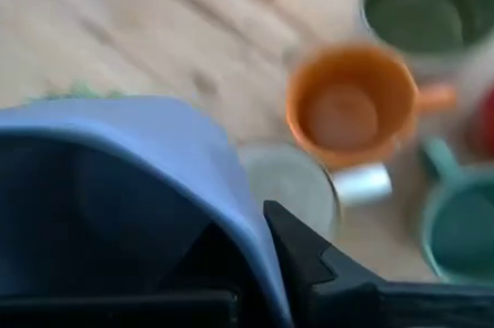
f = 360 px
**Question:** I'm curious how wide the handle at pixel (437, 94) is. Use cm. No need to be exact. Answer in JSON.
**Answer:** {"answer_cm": 3}

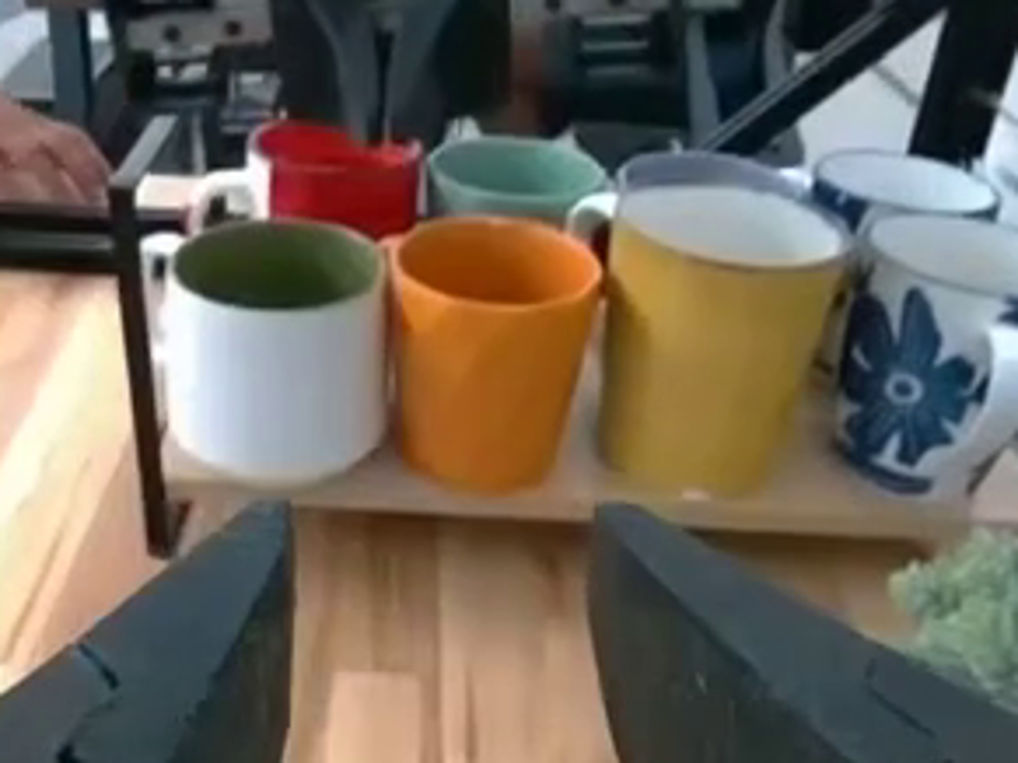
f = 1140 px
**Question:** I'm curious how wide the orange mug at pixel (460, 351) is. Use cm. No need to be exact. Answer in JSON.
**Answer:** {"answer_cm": 8}

